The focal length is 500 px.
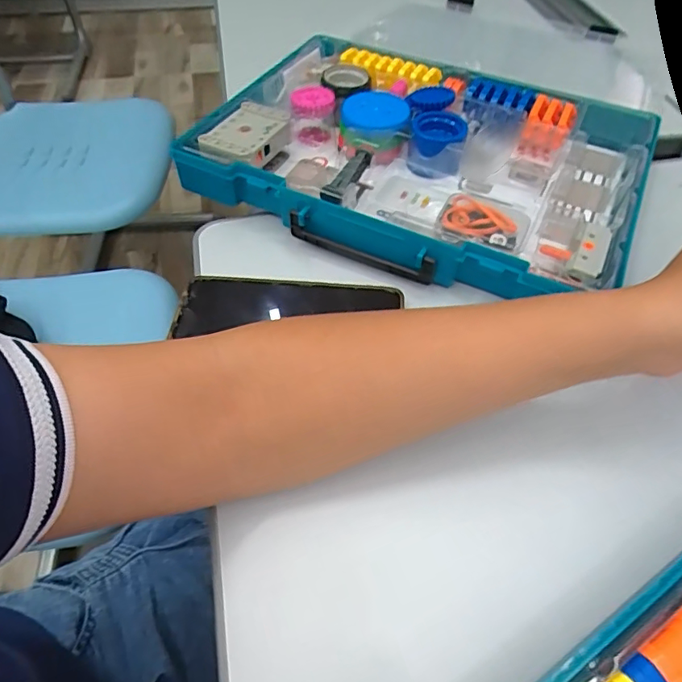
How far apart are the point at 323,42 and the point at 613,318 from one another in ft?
1.345

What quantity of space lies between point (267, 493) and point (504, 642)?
14.2cm

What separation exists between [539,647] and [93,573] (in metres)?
0.357

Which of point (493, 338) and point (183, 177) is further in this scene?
point (183, 177)

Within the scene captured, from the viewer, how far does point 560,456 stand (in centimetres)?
30.5

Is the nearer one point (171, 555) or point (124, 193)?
point (171, 555)

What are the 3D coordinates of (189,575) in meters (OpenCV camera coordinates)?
(-0.126, 0.195, 0.420)

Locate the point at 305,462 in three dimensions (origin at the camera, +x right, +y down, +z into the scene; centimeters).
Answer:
(-1.9, 6.4, 26.7)

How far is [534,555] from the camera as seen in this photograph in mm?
276

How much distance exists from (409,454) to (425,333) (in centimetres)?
8.2

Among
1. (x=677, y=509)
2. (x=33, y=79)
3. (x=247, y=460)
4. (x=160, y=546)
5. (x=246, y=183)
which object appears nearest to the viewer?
(x=247, y=460)

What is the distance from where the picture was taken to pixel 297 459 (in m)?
0.263

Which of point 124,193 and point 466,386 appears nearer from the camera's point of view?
point 466,386

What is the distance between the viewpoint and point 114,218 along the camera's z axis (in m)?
0.858

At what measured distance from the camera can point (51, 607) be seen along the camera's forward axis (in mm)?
401

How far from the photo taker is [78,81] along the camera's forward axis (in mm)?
1715

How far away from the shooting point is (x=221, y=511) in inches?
10.80

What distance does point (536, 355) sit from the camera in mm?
258

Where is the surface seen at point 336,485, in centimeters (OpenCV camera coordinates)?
(-0.3, 8.4, 29.2)

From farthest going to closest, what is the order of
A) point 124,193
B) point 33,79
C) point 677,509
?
point 33,79 → point 124,193 → point 677,509

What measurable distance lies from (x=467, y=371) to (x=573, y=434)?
0.102 metres

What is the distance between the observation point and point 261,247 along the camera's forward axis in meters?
0.423

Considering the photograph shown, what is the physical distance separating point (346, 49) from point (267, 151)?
0.148 meters
